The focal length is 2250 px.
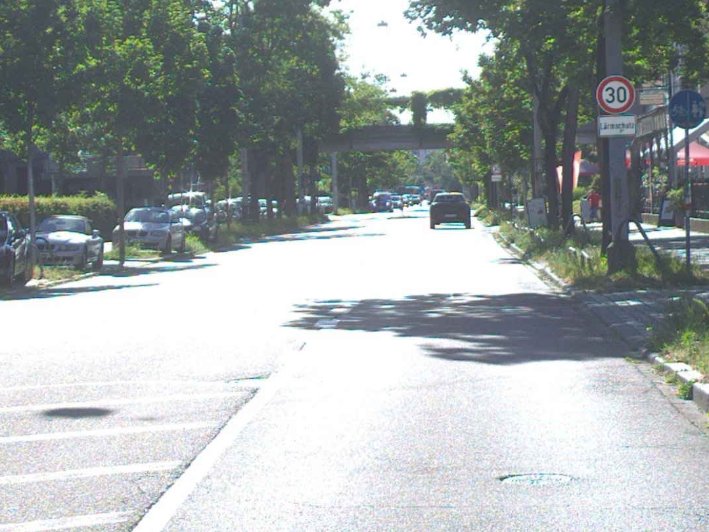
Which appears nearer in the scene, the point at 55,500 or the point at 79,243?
the point at 55,500

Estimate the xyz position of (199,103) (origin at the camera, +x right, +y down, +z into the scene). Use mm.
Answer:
(-5071, -5284, 73764)

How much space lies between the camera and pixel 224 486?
11.2 m

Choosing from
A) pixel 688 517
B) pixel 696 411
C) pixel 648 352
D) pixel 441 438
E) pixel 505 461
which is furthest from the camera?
pixel 648 352

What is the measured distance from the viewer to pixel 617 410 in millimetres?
14622

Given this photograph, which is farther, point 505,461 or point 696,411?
point 696,411

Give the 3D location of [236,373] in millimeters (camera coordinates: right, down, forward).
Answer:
(-923, 832, 17682)

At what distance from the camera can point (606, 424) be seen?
13825 millimetres

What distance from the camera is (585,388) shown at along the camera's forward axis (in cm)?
1612

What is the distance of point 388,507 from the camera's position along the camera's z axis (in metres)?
10.2

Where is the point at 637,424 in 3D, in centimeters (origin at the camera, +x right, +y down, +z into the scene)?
(173, 96, 1374)

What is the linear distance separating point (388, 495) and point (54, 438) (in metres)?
3.06

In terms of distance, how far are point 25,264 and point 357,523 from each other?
115 feet

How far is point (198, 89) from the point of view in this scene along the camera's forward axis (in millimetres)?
74215

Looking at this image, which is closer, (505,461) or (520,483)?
(520,483)

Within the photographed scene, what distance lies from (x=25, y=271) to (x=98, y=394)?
28907 millimetres

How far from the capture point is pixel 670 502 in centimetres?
1054

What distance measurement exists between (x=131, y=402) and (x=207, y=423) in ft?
4.93

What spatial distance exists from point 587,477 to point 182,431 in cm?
311

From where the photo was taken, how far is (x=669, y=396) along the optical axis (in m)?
15.5

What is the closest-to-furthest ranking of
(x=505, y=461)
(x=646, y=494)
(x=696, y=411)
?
1. (x=646, y=494)
2. (x=505, y=461)
3. (x=696, y=411)

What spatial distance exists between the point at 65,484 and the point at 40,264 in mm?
36069

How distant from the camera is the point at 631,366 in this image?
18053mm
